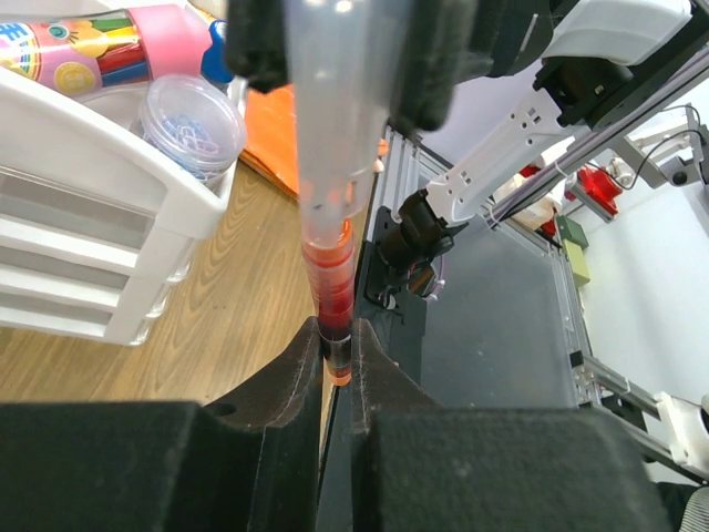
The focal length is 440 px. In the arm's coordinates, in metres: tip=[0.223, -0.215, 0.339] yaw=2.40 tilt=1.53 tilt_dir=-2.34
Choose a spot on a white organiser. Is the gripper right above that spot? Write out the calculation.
White organiser: at (104, 221)
Spot straight below the gripper: (143, 484)
Gap right in the picture ≈ -0.093 m
Gap up in the picture ≈ 0.117 m
Picture right, in the arm's axes = (cos(yaw), sin(yaw)) = (cos(2.40), sin(2.40)) = (-0.737, 0.675)
Picture up, in the arm's axes = (-sin(yaw), cos(yaw)) = (-0.675, -0.737)
Move = gap right × picture right + gap up × picture up = -0.093 × (-0.737, 0.675) + 0.117 × (-0.675, -0.737) = (-0.010, -0.149) m
Goal = tip + move = (0.223, -0.215) + (-0.010, -0.149) = (0.213, -0.364) m
Distance to move = √((-0.010)² + (-0.149)²) = 0.149 m
Lined up (within 0.02 m)? 0.149 ≥ 0.02, so no
